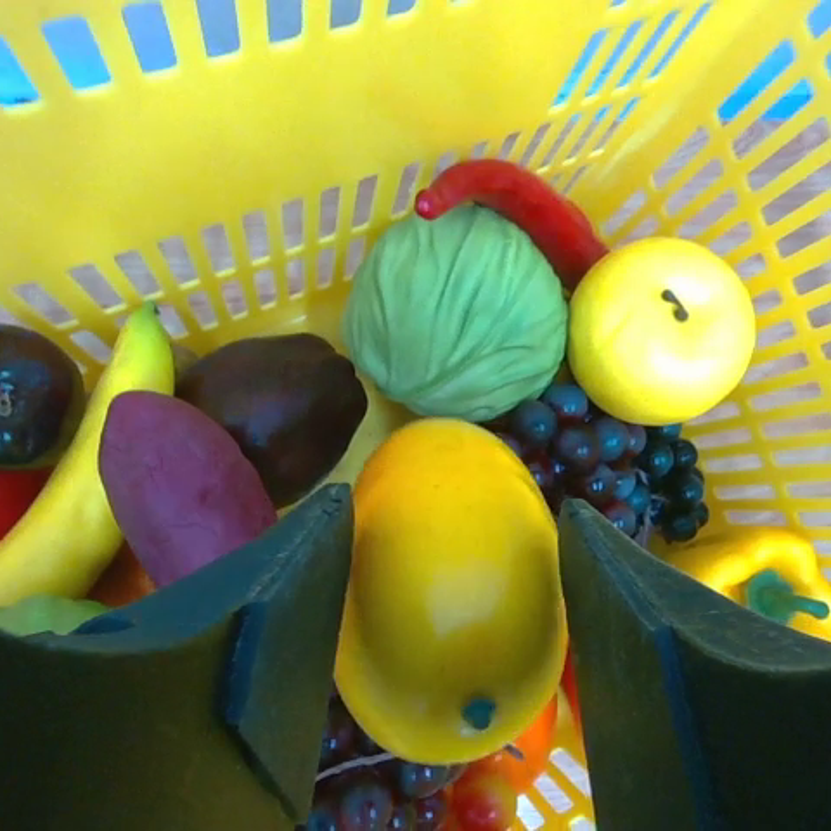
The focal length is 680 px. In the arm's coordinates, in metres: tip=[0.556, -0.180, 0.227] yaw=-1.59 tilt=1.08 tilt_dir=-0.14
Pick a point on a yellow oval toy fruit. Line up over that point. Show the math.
Yellow oval toy fruit: pixel (452, 636)
Where the gripper would land: (453, 505)
Error right in the picture ≈ -0.004 m
Error up in the picture ≈ -0.025 m
Picture right, in the arm's axes = (cos(yaw), sin(yaw)) = (cos(-1.59), sin(-1.59)) = (-0.019, -1.000)
Picture up, in the arm's axes = (-sin(yaw), cos(yaw)) = (1.000, -0.019)
Move = error right × picture right + error up × picture up = -0.004 × (-0.019, -1.000) + (-0.025) × (1.000, -0.019) = (-0.025, 0.004) m
Goal = tip + move = (0.556, -0.180) + (-0.025, 0.004) = (0.531, -0.176) m
Distance to move = √((-0.025)² + 0.004²) = 0.025 m
Lined up already (within 0.02 m)? 0.025 ≥ 0.02, so no
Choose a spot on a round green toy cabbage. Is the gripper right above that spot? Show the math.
Round green toy cabbage: pixel (456, 307)
Where the gripper would land: (453, 505)
Error right in the picture ≈ 0.020 m
Error up in the picture ≈ 0.085 m
Picture right, in the arm's axes = (cos(yaw), sin(yaw)) = (cos(-1.59), sin(-1.59)) = (-0.019, -1.000)
Picture up, in the arm's axes = (-sin(yaw), cos(yaw)) = (1.000, -0.019)
Move = error right × picture right + error up × picture up = 0.020 × (-0.019, -1.000) + 0.085 × (1.000, -0.019) = (0.085, -0.022) m
Goal = tip + move = (0.556, -0.180) + (0.085, -0.022) = (0.641, -0.202) m
Distance to move = √(0.085² + (-0.022)²) = 0.088 m
Lined up (within 0.02 m)? 0.088 ≥ 0.02, so no
